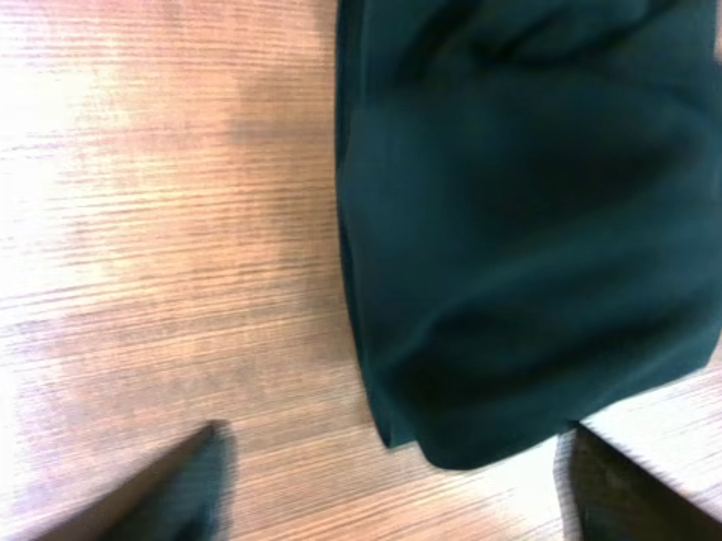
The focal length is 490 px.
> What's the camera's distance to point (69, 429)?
roughly 18.5cm
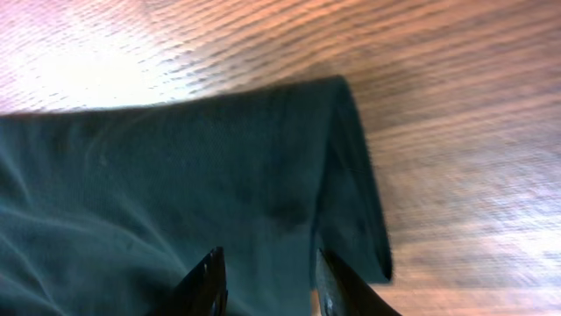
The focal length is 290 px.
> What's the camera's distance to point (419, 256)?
roughly 12.0cm
